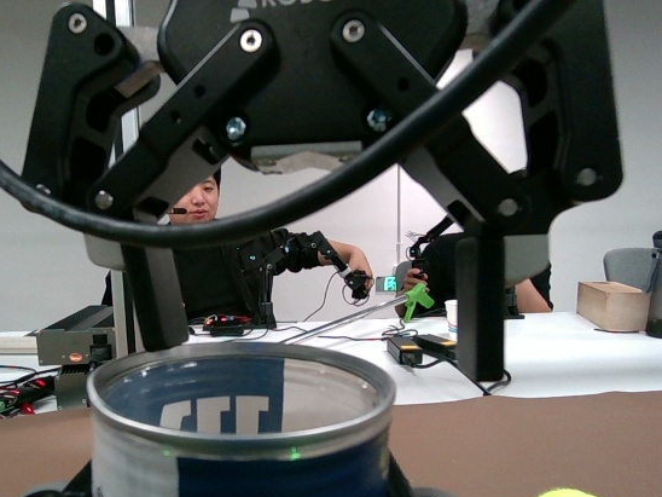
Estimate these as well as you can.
Looking through the wrist camera, do I go up or down to face the can head-on? Return JSON.
=> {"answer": "up"}
Camera distance of the can? Give it in centimeters. Return JSON.
=> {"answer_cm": 8.8}
